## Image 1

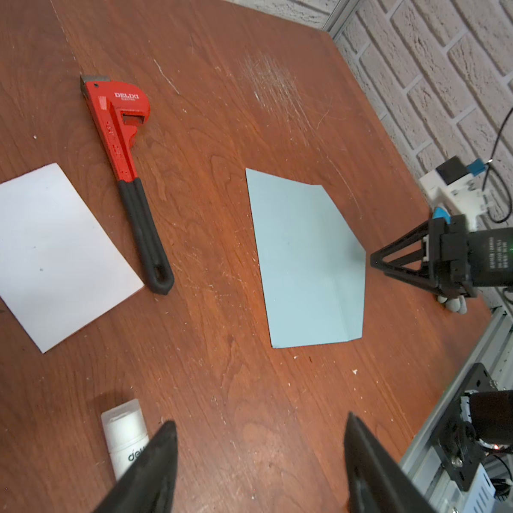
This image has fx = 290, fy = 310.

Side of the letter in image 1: left.
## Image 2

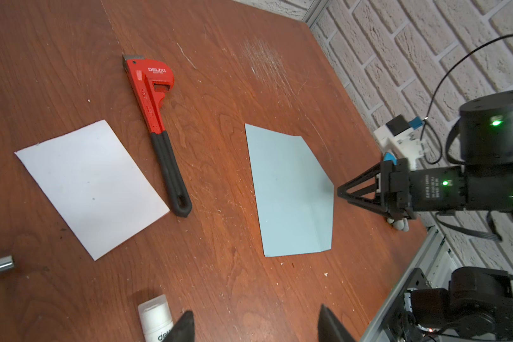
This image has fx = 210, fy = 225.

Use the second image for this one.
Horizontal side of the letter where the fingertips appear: right
